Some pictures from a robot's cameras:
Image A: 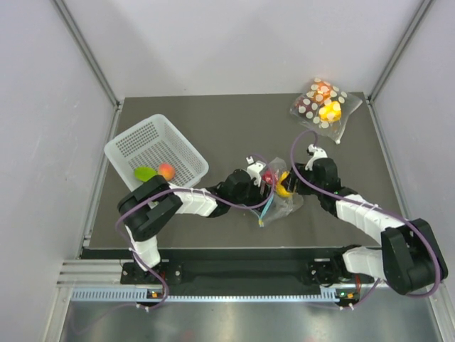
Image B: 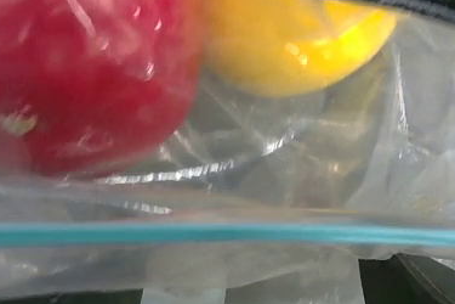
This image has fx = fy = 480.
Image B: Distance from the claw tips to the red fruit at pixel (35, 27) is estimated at 3 inches.
